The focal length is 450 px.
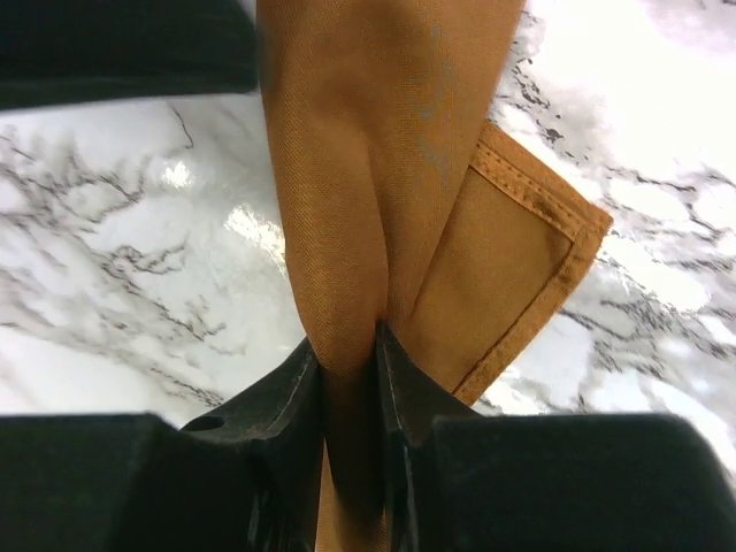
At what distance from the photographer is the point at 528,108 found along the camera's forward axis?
13.3 centimetres

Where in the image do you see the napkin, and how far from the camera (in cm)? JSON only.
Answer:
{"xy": [380, 138], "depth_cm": 12.8}

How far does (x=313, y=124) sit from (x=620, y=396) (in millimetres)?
129

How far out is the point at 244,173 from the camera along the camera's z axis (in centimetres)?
15.1

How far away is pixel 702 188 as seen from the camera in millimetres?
131

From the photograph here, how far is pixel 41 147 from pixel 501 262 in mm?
167

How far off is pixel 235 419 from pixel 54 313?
144mm

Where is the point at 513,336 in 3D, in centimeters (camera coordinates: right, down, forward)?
(4.7, 1.9, 14.8)

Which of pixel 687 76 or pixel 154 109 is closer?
pixel 687 76

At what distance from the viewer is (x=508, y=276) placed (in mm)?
143

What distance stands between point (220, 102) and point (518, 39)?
0.310 feet

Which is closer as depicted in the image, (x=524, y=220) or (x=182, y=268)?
(x=524, y=220)

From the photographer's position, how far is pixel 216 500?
53 millimetres

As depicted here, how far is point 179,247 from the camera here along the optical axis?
162 millimetres

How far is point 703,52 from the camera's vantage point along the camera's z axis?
123mm

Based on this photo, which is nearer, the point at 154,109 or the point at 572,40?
the point at 572,40

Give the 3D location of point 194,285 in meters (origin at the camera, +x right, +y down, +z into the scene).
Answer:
(-0.064, 0.003, 0.164)

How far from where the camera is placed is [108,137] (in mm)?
156
